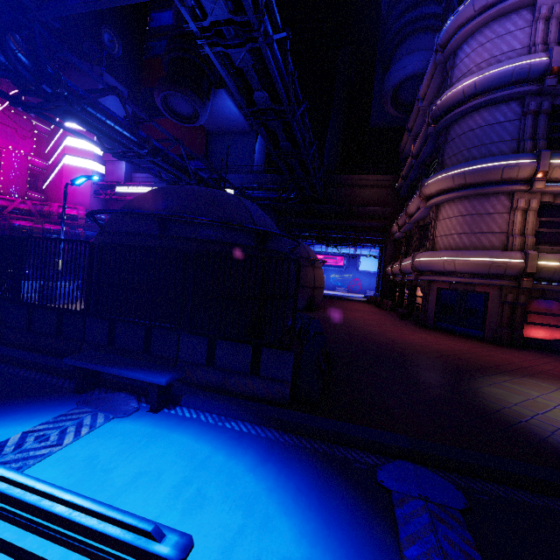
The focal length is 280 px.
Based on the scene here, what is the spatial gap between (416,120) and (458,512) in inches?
1135

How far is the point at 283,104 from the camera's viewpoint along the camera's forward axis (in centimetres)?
1375

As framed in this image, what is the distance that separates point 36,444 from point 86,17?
66.2 metres

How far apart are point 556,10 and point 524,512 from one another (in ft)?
69.7

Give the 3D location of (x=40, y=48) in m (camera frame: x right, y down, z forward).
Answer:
(-8.37, -8.09, 9.79)

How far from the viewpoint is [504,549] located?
288 centimetres

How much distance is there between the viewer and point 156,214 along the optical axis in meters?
7.39

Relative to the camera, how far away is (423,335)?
47.7 feet

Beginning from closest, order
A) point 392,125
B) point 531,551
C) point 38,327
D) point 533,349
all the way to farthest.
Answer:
point 531,551 < point 38,327 < point 533,349 < point 392,125

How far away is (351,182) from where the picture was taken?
1324 inches

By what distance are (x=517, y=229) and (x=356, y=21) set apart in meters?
49.6

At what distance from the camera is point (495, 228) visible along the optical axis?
1445 cm

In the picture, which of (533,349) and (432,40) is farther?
(432,40)

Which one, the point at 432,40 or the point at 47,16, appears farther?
the point at 432,40

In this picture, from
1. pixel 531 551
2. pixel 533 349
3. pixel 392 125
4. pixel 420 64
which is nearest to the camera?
pixel 531 551

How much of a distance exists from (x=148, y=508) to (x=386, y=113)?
42.5 metres

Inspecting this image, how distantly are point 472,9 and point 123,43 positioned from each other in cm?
5562

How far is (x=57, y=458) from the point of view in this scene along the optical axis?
355 centimetres

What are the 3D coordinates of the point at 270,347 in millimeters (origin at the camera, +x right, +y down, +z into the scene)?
(-183, 1353, 5586)

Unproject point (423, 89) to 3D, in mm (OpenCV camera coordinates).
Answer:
(11073, -14730, 21672)

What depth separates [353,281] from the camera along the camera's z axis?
176 ft

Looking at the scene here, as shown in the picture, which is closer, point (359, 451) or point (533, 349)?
point (359, 451)

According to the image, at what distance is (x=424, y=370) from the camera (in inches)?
332
